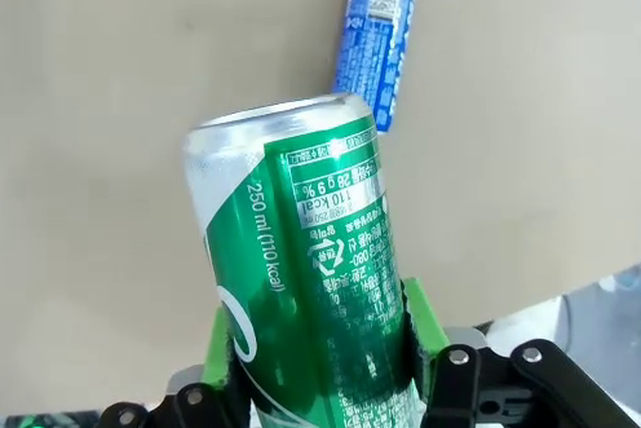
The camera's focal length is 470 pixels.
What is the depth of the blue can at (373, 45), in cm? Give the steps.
True span ≈ 5.2 cm
Endpoints: (340, 40), (405, 51)
Span in the image = √((405 - 340)² + (51 - 40)²) = 66 px
Distance from the camera = focal length · true span / span in the image = 470 · 5.2 / 66 = 37.0 cm
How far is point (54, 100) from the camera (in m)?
0.33
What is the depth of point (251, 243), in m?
0.11
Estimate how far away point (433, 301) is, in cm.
48.0
